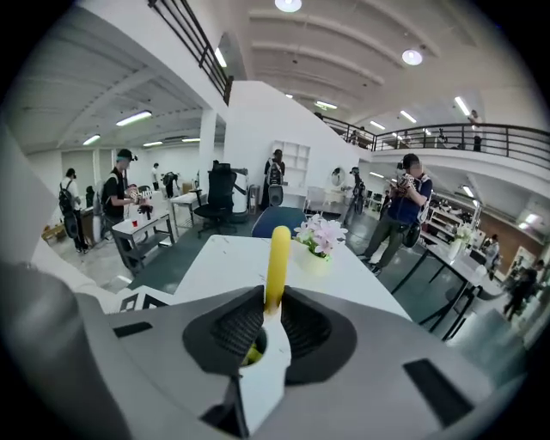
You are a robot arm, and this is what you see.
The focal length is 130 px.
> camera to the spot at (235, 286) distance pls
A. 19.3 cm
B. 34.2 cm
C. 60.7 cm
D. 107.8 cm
B. 34.2 cm
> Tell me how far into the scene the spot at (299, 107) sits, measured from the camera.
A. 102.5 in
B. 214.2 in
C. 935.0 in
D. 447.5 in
A. 102.5 in
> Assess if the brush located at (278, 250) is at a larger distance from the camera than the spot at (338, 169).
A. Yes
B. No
B. No
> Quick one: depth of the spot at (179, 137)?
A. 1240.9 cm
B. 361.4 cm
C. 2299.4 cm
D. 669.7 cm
B. 361.4 cm
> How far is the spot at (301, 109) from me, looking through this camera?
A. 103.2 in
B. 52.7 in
A. 103.2 in
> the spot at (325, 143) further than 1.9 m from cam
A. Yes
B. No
A. Yes
